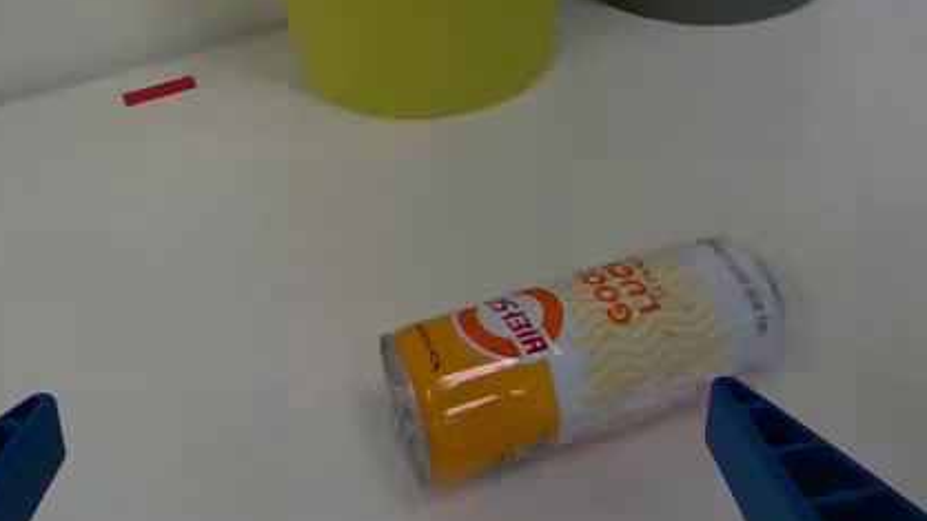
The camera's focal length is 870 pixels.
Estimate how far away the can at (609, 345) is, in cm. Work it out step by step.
Actual size ≈ 13.8 cm
Edges: (396, 415), (779, 290)
Size in the image = √((779 - 396)² + (415 - 290)²) = 403 px
Distance = focal length · actual size / size in the image = 870 · 13.8 / 403 = 29.8 cm
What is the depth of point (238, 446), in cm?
31.9
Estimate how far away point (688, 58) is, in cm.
51.2
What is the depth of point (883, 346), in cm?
32.1
